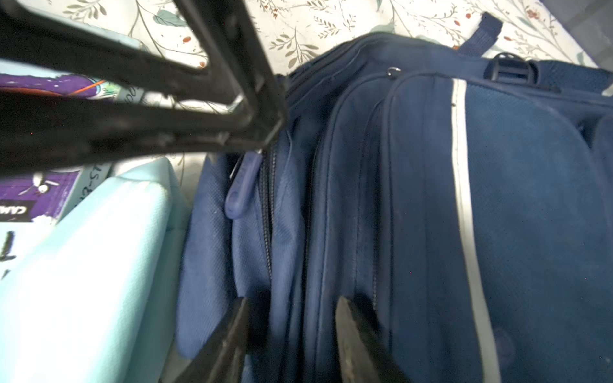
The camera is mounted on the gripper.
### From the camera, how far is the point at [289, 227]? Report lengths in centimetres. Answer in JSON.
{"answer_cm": 9.6}

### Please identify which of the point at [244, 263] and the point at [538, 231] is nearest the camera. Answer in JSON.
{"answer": "point at [244, 263]"}

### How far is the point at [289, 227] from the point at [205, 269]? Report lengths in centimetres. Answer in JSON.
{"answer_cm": 4.0}

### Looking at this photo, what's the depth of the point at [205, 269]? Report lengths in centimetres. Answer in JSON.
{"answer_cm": 9.3}

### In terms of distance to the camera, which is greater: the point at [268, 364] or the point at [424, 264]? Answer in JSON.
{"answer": "point at [424, 264]"}

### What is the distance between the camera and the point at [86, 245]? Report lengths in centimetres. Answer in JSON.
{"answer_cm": 8.5}

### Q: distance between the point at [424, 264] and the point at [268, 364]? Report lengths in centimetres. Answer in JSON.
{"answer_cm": 8.0}

